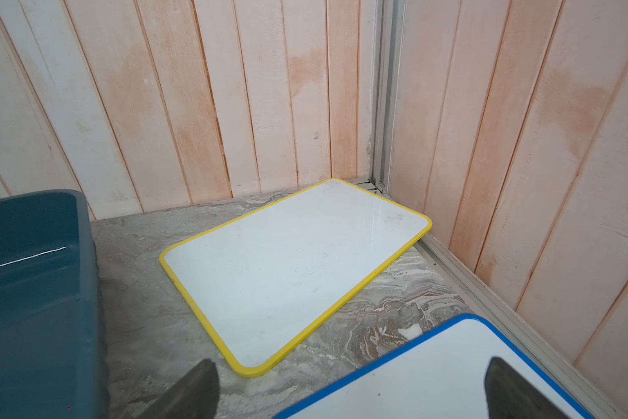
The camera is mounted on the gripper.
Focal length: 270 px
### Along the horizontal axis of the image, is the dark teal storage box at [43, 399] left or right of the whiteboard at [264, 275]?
left

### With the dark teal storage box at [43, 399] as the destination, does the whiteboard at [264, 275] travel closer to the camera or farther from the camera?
closer

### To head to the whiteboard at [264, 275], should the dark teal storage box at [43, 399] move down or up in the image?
up

